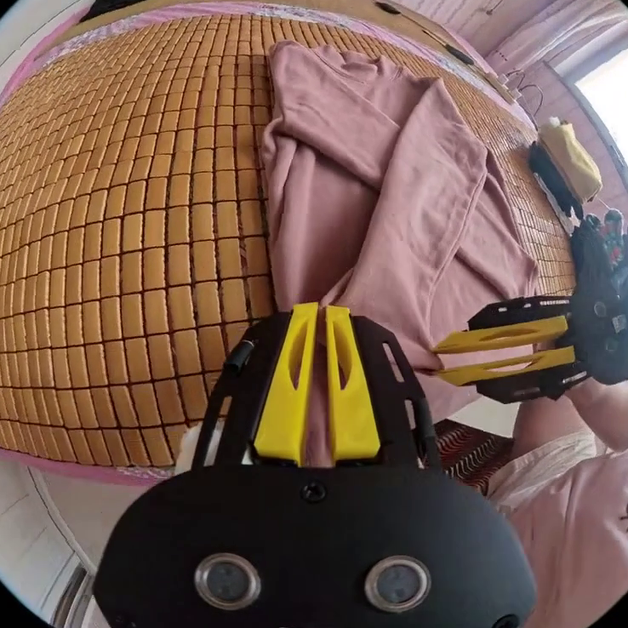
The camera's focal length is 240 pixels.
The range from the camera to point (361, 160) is 22.8 cm.
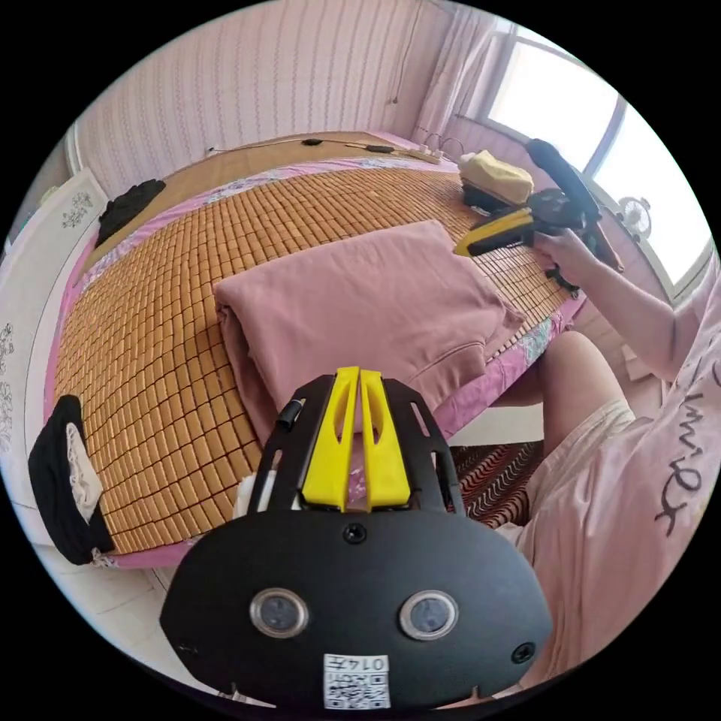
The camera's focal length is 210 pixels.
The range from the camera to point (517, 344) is 33.1 cm.
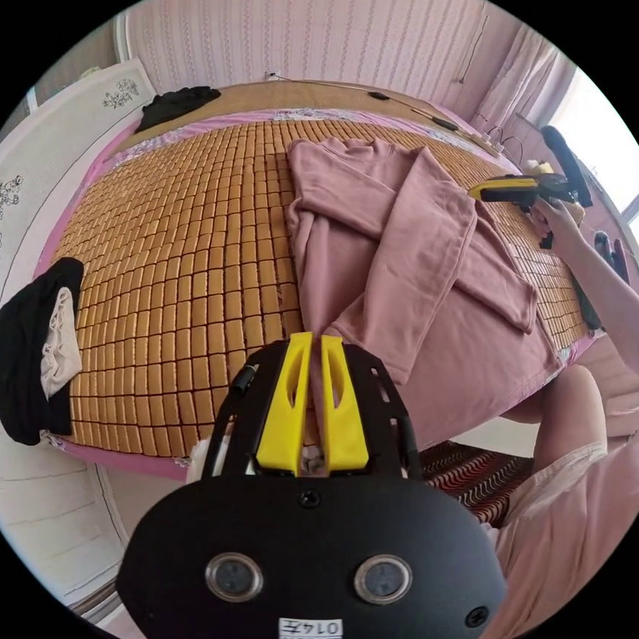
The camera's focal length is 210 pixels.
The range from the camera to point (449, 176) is 36.3 cm.
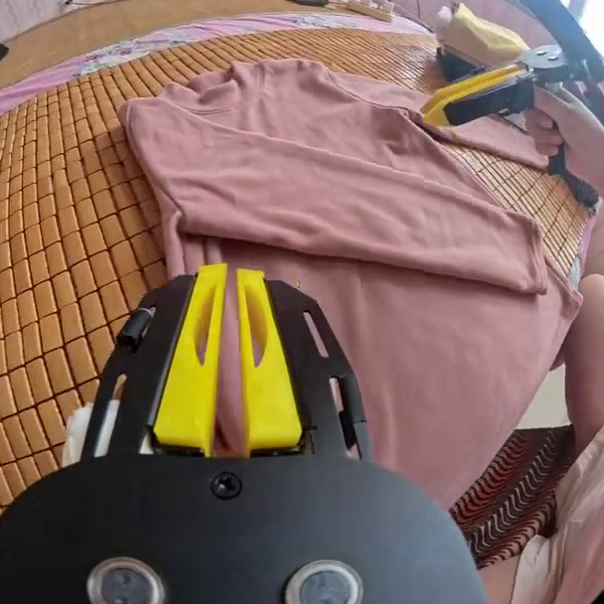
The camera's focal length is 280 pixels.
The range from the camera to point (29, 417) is 14.4 cm.
